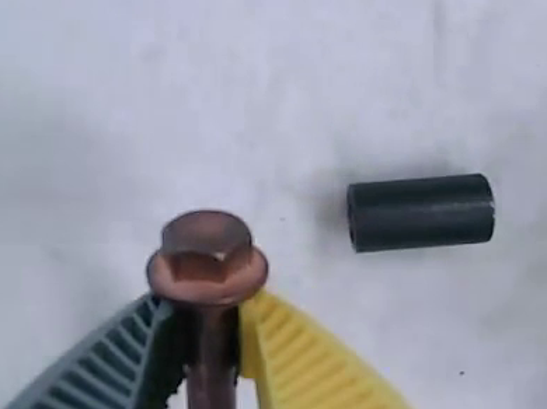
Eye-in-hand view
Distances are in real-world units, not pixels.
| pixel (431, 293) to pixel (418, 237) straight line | 2.7 cm |
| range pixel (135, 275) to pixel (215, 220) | 7.0 cm |
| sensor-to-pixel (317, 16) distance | 15.9 cm |
